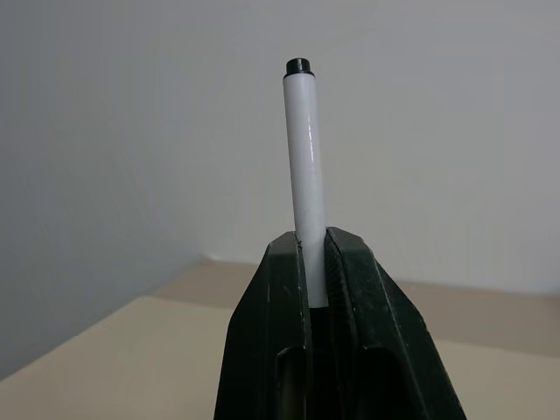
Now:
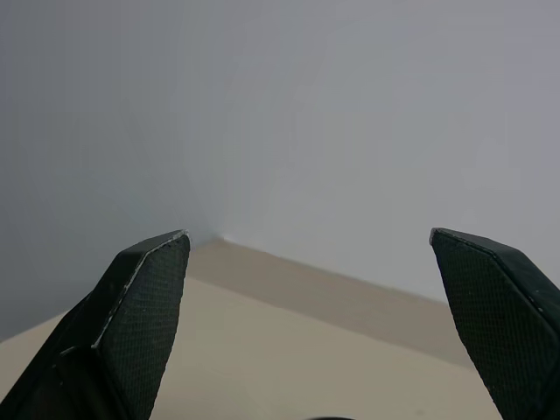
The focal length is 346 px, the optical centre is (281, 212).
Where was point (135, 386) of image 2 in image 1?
on the gripper
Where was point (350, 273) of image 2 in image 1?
hidden
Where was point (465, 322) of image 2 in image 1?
on the gripper
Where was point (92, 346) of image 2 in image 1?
on the gripper
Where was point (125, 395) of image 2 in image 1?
on the gripper
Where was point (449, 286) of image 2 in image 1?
on the gripper
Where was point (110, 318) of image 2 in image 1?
on the gripper
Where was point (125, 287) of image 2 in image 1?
on the gripper
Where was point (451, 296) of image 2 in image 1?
on the gripper
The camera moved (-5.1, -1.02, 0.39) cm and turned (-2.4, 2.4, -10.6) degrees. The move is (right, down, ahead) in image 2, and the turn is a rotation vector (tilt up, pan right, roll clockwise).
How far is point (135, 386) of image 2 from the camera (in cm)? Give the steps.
Match in image 1: it moves with the camera, so can't triangulate
Depth by eye ≈ 6.5 cm
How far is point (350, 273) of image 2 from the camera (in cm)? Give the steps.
Match in image 1: hidden, so can't triangulate
Depth by eye ≈ 63.9 cm
